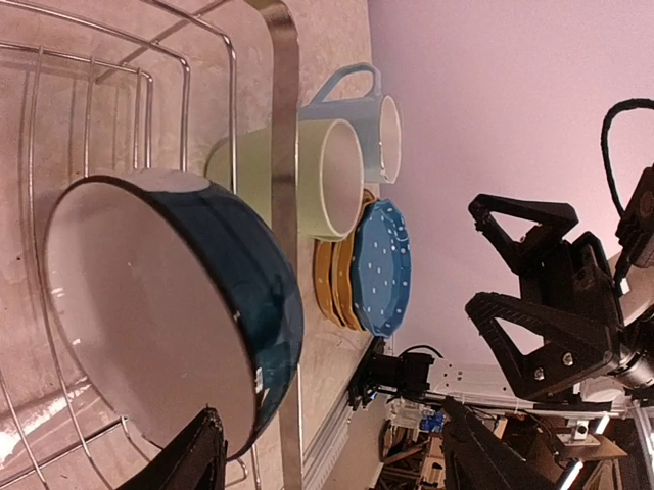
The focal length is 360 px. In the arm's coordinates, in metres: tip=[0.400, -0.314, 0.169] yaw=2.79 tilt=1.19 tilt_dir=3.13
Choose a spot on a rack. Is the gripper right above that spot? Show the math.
Rack: at (282, 153)
Where the gripper would land: (70, 333)
Gap right in the picture ≈ 0.063 m
Gap up in the picture ≈ 0.084 m
Picture right, in the arm's axes = (cos(yaw), sin(yaw)) = (cos(2.79), sin(2.79)) = (-0.939, 0.344)
Picture up, in the arm's axes = (-sin(yaw), cos(yaw)) = (-0.344, -0.939)
Move = gap right · picture right + gap up · picture up = 0.063 · (-0.939, 0.344) + 0.084 · (-0.344, -0.939) = (-0.088, -0.057) m
Goal = tip + move = (0.400, -0.314) + (-0.088, -0.057) = (0.312, -0.371) m
Distance to move = √((-0.088)² + (-0.057)²) = 0.105 m
Lined up (within 0.02 m)? 0.105 ≥ 0.02, so no
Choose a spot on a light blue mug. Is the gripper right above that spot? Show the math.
Light blue mug: at (373, 114)
Where the gripper would land: (70, 333)
Gap right in the picture ≈ 0.207 m
Gap up in the picture ≈ 0.131 m
Picture right, in the arm's axes = (cos(yaw), sin(yaw)) = (cos(2.79), sin(2.79)) = (-0.939, 0.344)
Picture up, in the arm's axes = (-sin(yaw), cos(yaw)) = (-0.344, -0.939)
Move = gap right · picture right + gap up · picture up = 0.207 · (-0.939, 0.344) + 0.131 · (-0.344, -0.939) = (-0.239, -0.052) m
Goal = tip + move = (0.400, -0.314) + (-0.239, -0.052) = (0.161, -0.366) m
Distance to move = √((-0.239)² + (-0.052)²) = 0.245 m
Lined up (within 0.02 m)? 0.245 ≥ 0.02, so no
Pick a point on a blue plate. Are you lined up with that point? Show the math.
Blue plate: at (380, 271)
Where the gripper would land: (70, 333)
Gap right in the picture ≈ 0.417 m
Gap up in the picture ≈ -0.045 m (measured in the arm's xy plane; from this camera angle, the point appears above the landing spot)
Picture right, in the arm's axes = (cos(yaw), sin(yaw)) = (cos(2.79), sin(2.79)) = (-0.939, 0.344)
Picture up, in the arm's axes = (-sin(yaw), cos(yaw)) = (-0.344, -0.939)
Move = gap right · picture right + gap up · picture up = 0.417 · (-0.939, 0.344) + (-0.045) · (-0.344, -0.939) = (-0.376, 0.186) m
Goal = tip + move = (0.400, -0.314) + (-0.376, 0.186) = (0.024, -0.128) m
Distance to move = √((-0.376)² + 0.186²) = 0.419 m
Lined up (within 0.02 m)? 0.419 ≥ 0.02, so no
